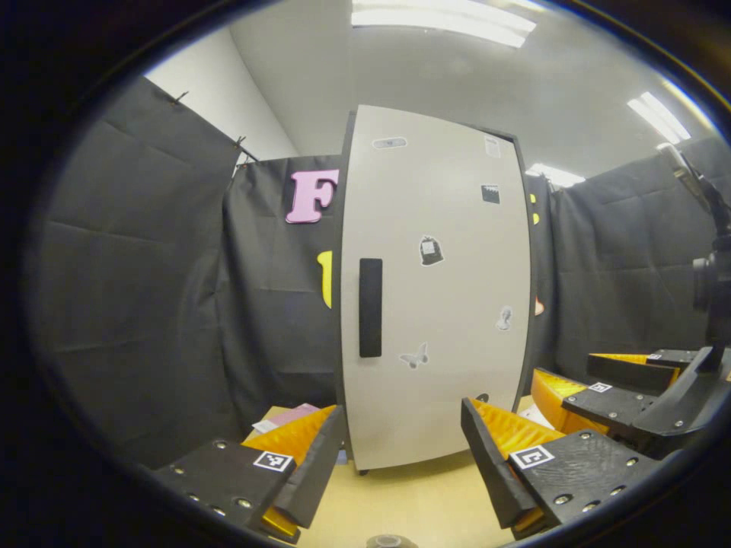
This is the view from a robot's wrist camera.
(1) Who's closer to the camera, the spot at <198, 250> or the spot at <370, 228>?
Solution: the spot at <370, 228>
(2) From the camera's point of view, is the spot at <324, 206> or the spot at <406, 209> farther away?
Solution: the spot at <324, 206>
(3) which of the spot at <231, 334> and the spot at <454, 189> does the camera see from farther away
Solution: the spot at <231, 334>
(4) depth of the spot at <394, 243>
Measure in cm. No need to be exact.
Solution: 21 cm
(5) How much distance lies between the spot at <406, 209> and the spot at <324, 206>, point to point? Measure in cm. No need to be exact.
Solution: 96 cm
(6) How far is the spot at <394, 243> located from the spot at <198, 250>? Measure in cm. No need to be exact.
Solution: 93 cm
